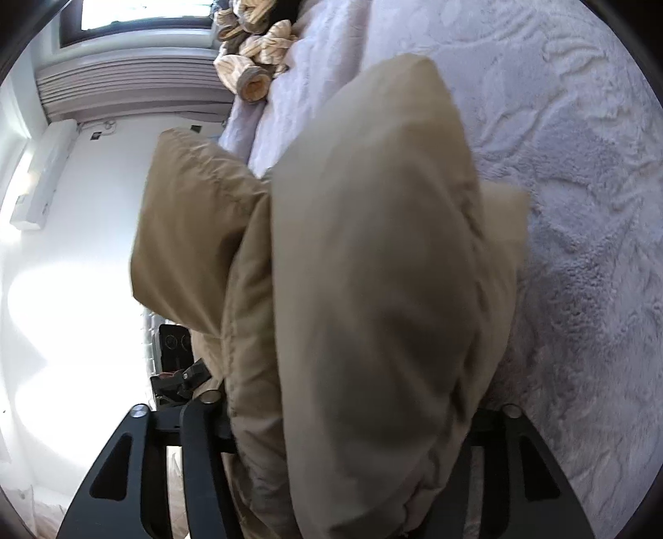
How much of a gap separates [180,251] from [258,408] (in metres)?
0.066

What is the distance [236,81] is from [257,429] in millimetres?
768

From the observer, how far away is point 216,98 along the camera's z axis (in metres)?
1.520

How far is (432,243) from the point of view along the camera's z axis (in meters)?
0.053

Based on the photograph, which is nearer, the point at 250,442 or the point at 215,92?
the point at 250,442

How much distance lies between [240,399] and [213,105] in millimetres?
2331

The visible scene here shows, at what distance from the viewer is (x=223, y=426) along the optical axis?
75 millimetres

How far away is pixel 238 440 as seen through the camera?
69 millimetres

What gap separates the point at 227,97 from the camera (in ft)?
5.129

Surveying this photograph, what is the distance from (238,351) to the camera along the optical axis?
76 mm

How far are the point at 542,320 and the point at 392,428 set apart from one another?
7.4 cm

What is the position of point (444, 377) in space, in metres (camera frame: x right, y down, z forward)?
(0.030, 0.024, 0.056)

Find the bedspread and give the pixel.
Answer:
(580,207)

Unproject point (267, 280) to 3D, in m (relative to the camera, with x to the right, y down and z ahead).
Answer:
(-0.018, -0.001, 0.078)

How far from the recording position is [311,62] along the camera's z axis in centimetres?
23.3

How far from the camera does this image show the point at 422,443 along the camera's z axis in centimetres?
5.5

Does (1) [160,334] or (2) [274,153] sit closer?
(1) [160,334]

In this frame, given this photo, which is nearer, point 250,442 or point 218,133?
point 250,442
